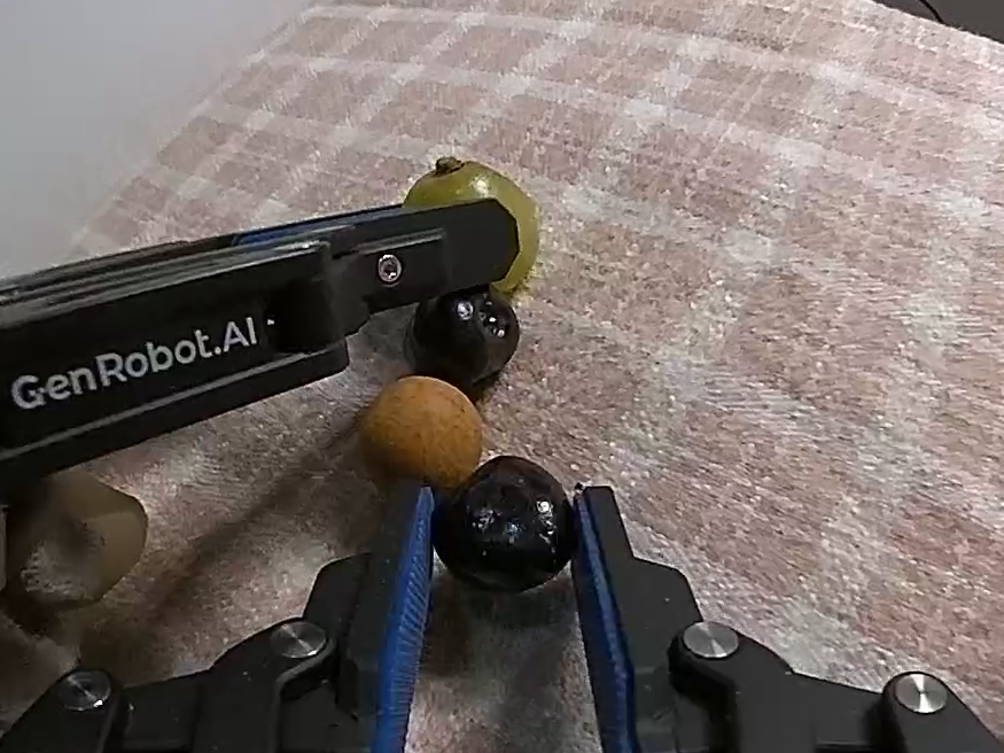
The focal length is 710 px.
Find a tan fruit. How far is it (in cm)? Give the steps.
Location: (420, 429)
Edge pixels: (357, 431), (483, 436)
Size in the image = √((483 − 357)² + (436 − 431)²) = 126 px
Real size ≈ 2.6 cm
Distance = focal length × real size / size in the image = 710 × 2.6 / 126 = 14.7 cm
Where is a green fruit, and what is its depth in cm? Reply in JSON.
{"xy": [474, 184], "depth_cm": 16.5}
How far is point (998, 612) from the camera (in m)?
0.097
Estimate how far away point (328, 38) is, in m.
0.294
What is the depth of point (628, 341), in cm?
15.7
